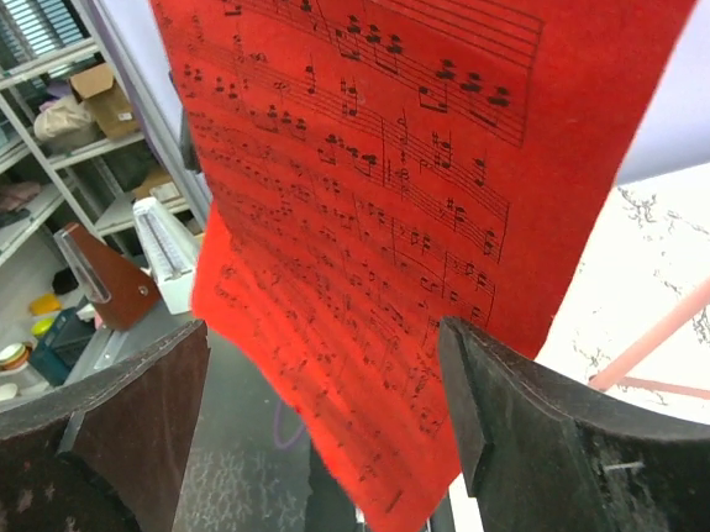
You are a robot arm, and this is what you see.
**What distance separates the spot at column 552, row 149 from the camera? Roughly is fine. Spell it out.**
ten centimetres

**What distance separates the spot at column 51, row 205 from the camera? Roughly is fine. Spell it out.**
two hundred thirty-eight centimetres

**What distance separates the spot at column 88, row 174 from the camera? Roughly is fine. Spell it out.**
two hundred forty-seven centimetres

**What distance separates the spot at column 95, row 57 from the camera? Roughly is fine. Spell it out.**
two hundred fifteen centimetres

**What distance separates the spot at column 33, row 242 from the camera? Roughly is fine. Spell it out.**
two hundred sixty-one centimetres

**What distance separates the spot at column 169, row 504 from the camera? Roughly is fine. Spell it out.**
eleven centimetres

